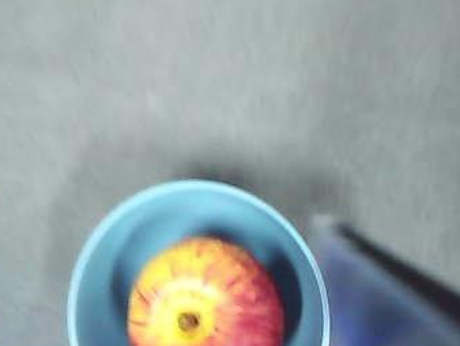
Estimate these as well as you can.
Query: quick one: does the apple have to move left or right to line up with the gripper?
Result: Left
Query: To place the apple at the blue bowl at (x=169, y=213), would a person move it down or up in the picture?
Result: Up
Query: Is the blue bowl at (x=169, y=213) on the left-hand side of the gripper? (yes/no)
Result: No
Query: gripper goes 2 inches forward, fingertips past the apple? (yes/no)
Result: No
